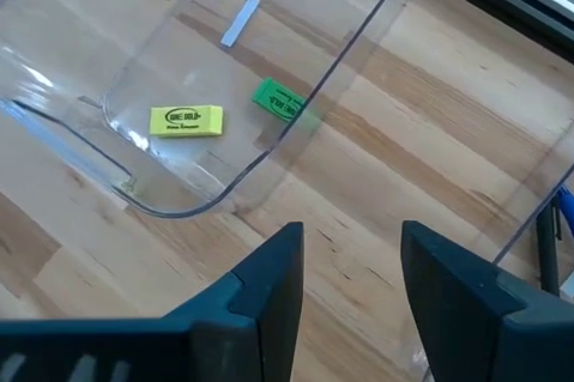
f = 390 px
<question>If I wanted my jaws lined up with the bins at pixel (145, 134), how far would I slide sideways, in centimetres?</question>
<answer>Left by 13.8 cm</answer>
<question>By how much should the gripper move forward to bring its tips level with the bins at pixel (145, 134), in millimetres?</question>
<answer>Approximately 176 mm</answer>
